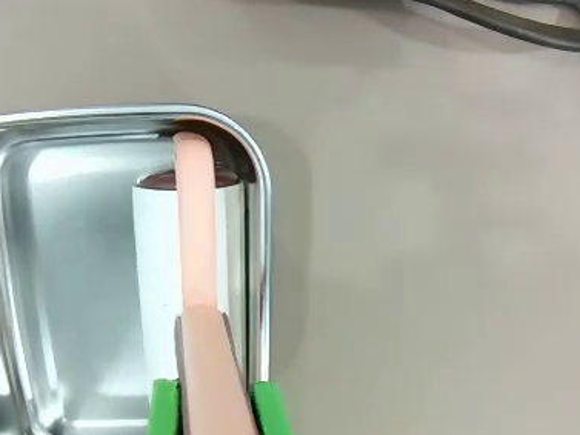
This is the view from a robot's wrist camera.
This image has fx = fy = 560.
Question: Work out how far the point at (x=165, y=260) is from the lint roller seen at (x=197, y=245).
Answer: 0.026 metres

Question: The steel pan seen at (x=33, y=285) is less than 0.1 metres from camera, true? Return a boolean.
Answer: false

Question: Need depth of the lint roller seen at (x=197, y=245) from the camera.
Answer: 0.176 metres

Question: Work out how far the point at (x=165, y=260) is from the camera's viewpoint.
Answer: 0.196 metres

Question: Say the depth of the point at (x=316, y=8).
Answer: 0.237 metres

